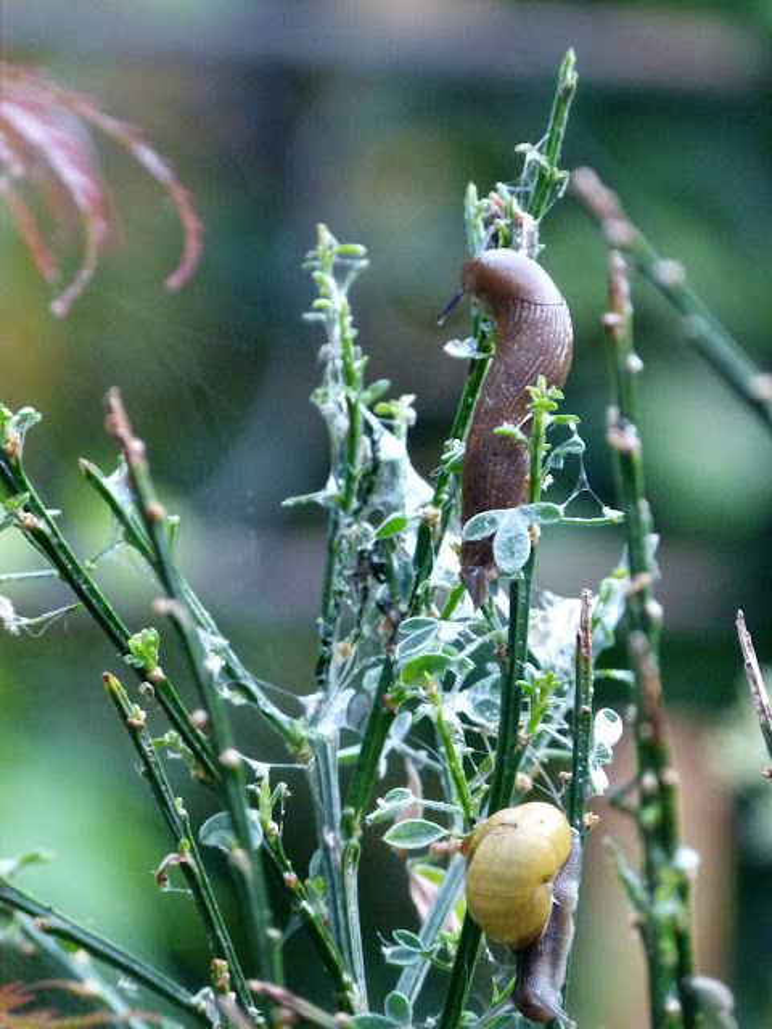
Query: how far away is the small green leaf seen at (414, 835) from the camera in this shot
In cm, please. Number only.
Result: 29.1
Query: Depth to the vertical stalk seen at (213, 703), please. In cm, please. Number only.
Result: 23.3
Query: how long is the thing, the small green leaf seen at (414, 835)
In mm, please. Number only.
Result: 10
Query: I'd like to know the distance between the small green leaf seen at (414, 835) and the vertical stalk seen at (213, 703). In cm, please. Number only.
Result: 6.9
